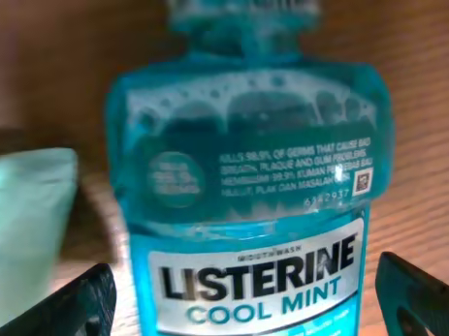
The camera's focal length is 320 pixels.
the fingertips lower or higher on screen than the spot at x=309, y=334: higher
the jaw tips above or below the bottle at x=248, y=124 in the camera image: below
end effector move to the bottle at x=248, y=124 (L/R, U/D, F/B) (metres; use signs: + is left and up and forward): -0.002, +0.053, -0.008
